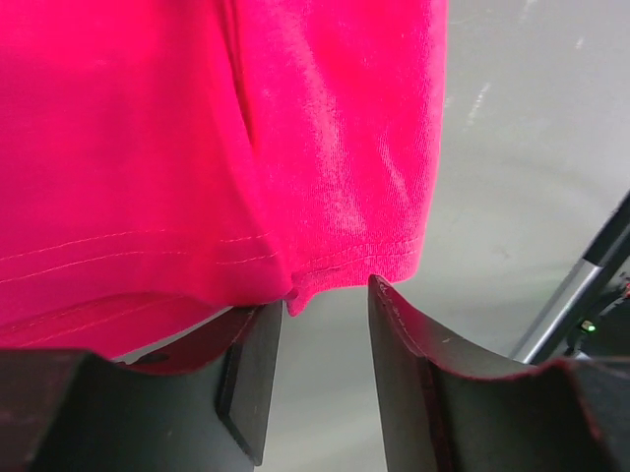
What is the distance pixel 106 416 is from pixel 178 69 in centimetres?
7.6

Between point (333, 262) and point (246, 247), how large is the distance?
0.039 m

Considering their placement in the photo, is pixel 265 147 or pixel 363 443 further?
pixel 363 443

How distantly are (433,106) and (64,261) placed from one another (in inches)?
4.57

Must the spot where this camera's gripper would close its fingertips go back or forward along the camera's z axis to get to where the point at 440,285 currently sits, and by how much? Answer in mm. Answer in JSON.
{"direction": "forward", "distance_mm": 60}

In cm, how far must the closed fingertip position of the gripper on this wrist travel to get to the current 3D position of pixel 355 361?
8.1

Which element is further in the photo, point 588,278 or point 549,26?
point 588,278

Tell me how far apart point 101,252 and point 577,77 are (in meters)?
0.199

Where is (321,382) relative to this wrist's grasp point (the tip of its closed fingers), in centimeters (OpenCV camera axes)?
(0.0, 5.9, 5.6)

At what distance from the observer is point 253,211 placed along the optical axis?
0.105 m

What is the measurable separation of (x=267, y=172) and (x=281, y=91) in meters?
0.022

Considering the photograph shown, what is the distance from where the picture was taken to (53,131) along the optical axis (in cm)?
8.6

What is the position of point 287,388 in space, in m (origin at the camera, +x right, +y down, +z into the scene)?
(-0.016, 0.077, 0.193)

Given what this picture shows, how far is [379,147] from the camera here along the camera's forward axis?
123 millimetres

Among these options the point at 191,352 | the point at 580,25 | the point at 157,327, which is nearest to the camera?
the point at 191,352

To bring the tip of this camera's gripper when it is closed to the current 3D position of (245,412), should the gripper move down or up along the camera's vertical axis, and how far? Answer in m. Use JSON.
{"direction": "down", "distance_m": 0.021}

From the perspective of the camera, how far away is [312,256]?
0.132 m

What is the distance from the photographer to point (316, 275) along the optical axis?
138 millimetres

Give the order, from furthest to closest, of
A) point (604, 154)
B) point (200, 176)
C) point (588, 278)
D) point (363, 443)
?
point (588, 278) → point (363, 443) → point (604, 154) → point (200, 176)

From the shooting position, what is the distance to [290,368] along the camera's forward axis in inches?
7.26

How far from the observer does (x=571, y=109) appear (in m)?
0.179

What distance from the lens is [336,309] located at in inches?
6.91

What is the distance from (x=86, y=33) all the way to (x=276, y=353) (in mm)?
104

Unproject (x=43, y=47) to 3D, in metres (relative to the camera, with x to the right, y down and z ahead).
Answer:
(-0.056, -0.038, 0.077)

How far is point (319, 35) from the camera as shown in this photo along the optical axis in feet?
0.321

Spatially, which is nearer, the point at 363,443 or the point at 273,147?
the point at 273,147

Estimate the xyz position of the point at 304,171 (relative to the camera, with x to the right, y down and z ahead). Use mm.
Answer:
(-5, -19, 115)
